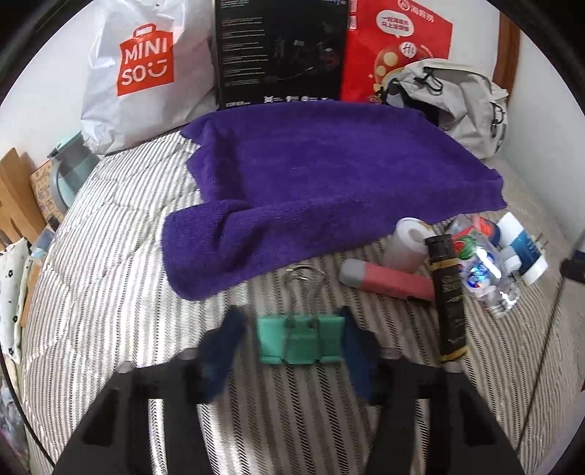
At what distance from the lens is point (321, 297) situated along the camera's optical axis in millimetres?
131

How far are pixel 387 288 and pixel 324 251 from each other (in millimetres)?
47

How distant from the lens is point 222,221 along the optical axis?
113 mm

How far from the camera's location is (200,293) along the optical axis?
123 mm

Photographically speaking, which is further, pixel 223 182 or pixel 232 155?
pixel 232 155

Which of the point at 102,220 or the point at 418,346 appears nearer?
the point at 418,346

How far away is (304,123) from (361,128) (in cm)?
8.7

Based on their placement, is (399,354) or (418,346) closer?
(399,354)

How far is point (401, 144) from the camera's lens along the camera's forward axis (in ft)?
0.839

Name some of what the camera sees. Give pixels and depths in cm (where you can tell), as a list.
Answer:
- pale grey fabric waist bag [461, 99]
- crumpled purple terry towel [329, 175]: 19.6 cm
- grey-and-white striped quilted bedspread [110, 278]: 13.4 cm
- red logo [139, 80]
- clear plastic water bottle [490, 278]
- teal-green metal binder clip [301, 338]: 10.3 cm

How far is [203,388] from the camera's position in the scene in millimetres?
64

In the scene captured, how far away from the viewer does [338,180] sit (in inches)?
7.58

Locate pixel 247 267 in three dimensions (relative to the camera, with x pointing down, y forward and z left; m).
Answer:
(0.008, 0.132, 0.025)

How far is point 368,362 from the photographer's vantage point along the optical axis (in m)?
0.072

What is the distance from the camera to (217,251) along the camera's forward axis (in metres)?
0.113

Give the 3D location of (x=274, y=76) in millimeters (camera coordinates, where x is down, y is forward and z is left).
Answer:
(-286, 279, 25)

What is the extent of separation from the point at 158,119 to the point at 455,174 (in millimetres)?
424

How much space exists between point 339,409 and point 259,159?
21.7 cm
